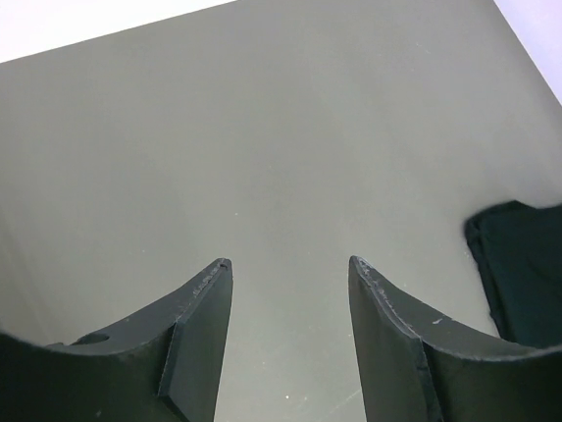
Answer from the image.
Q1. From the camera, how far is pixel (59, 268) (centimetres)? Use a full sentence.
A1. The range from the camera to pixel (59, 268) is 39.0 cm.

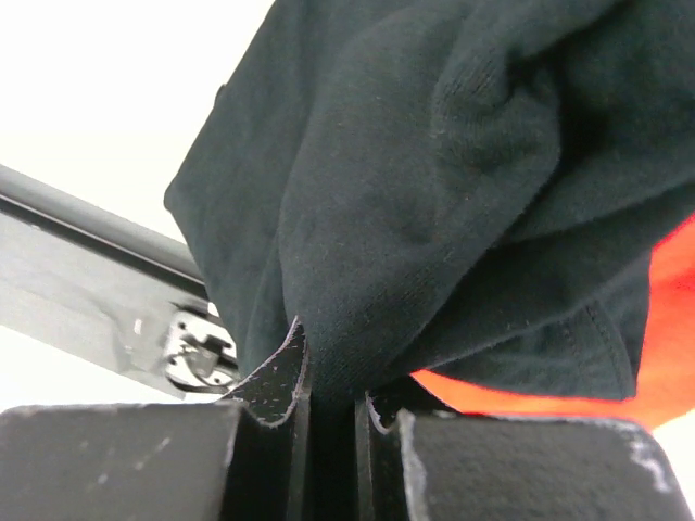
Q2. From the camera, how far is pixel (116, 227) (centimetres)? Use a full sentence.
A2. The range from the camera to pixel (116, 227) is 32.6 cm.

